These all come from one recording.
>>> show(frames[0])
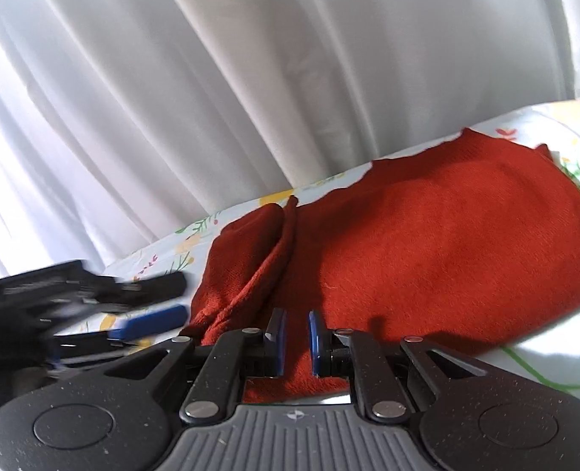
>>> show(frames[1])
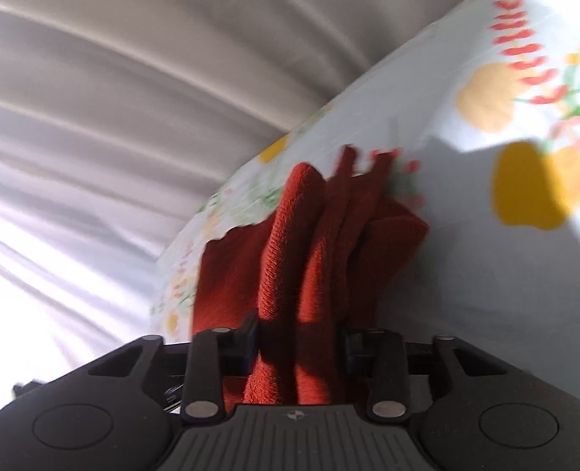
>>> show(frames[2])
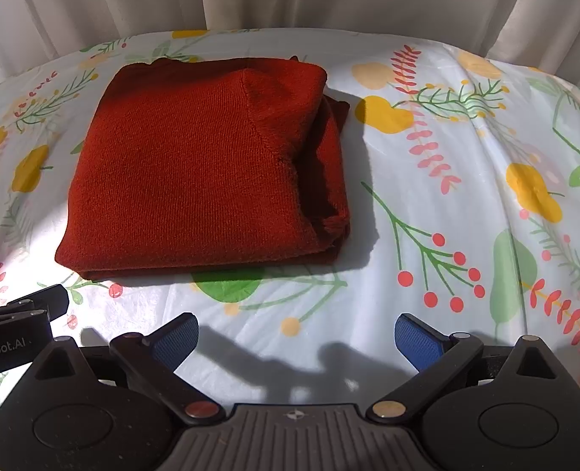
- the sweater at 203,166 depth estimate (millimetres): 228
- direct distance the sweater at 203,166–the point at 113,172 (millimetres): 78
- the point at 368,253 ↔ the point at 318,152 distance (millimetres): 91
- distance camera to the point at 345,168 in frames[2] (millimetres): 285
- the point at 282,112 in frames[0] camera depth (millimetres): 398
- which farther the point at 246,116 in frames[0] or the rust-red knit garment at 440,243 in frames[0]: point at 246,116 in frames[0]
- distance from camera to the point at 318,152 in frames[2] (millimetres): 251
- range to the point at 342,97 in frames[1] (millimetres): 337
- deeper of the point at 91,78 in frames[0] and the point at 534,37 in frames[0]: point at 91,78 in frames[0]
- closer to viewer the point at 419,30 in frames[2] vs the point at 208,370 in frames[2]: point at 208,370 in frames[2]
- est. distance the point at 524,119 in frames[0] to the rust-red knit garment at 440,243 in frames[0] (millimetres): 227
